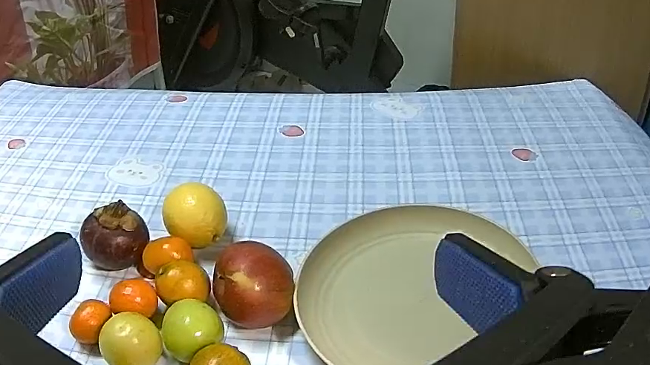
After a quarter turn clockwise of the image, which of the yellow fruit @ x=195, y=213 or the green fruit @ x=191, y=326 lies closer to the left edge?
=> the green fruit
Of the two upright gridlines in a rule-of-thirds overlay, which one, left or right, is more distant from the green fruit @ x=191, y=326?
=> right
